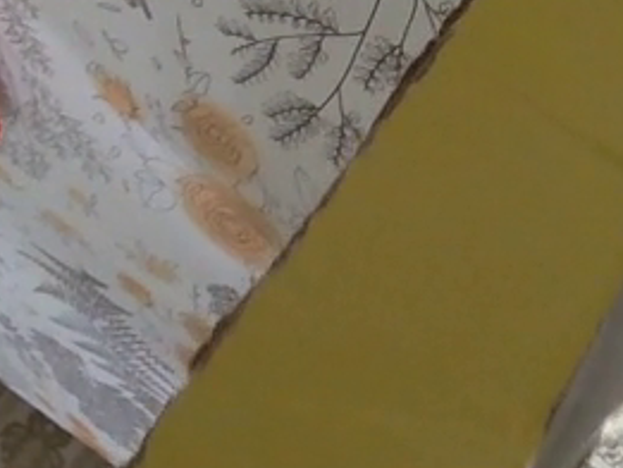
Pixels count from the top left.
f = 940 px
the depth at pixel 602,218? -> Around 9.8 centimetres
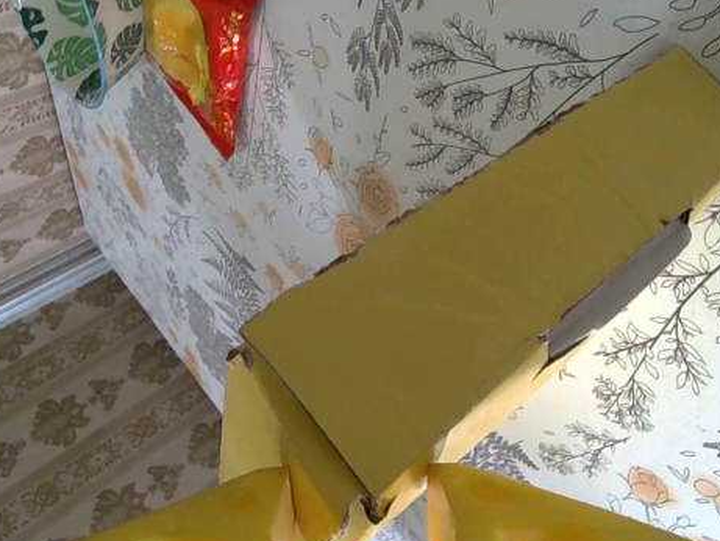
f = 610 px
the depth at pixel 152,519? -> Around 7.3 centimetres
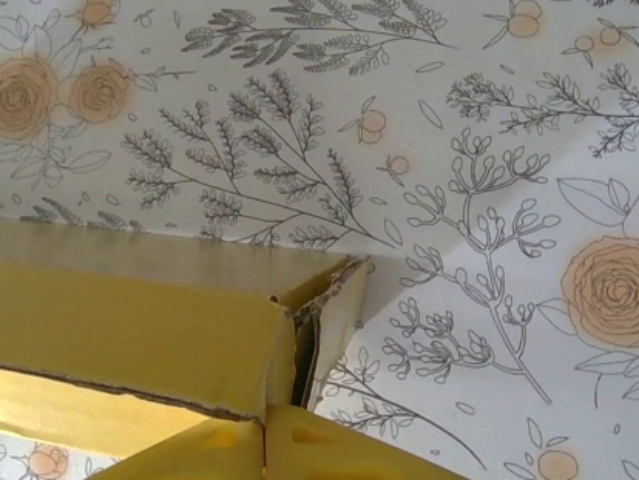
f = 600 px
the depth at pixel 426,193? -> Around 23.5 centimetres
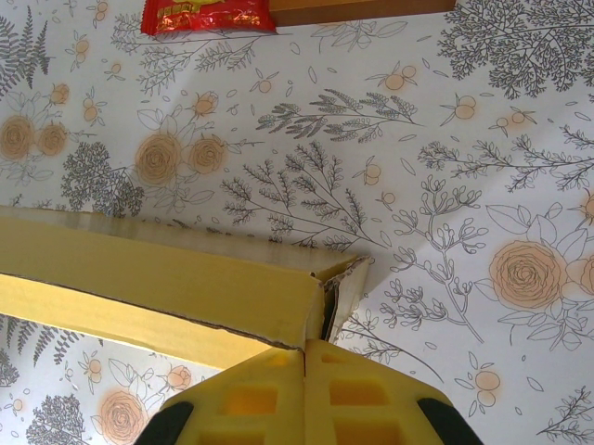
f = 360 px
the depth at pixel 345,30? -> Around 24.7 centimetres
